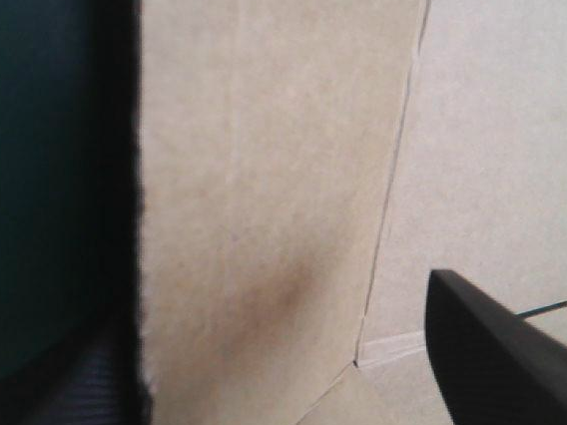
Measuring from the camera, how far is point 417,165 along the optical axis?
17.1 cm

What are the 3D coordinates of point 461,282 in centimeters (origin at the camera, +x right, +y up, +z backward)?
(3.9, -1.5, -10.9)

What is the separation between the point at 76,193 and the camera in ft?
0.399

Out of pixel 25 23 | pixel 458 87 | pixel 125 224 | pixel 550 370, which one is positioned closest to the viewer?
pixel 550 370

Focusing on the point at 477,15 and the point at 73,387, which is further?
the point at 477,15

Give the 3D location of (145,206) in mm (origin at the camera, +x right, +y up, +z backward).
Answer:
(-24, 1, -85)

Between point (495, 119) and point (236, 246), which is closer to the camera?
point (236, 246)

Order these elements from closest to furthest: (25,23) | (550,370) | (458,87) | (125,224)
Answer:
(550,370) → (25,23) → (125,224) → (458,87)

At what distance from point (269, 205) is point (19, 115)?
59 millimetres

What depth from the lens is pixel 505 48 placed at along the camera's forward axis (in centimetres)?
16.8

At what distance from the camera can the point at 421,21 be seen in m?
0.150

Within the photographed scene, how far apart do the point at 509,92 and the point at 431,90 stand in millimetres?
36

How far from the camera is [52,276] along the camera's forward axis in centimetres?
12.7

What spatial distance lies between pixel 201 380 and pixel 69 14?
85mm

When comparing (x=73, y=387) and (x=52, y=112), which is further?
(x=52, y=112)

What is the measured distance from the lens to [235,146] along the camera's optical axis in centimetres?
10.0

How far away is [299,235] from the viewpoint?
5.14 inches

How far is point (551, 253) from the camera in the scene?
22.3 centimetres

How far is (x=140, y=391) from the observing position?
4.08 inches

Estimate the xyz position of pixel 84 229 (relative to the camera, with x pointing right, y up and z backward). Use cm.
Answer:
(-5.0, -0.4, -12.6)

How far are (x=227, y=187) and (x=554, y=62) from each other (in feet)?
0.479

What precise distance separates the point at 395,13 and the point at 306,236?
0.069 m

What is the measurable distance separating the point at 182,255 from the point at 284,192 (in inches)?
1.31
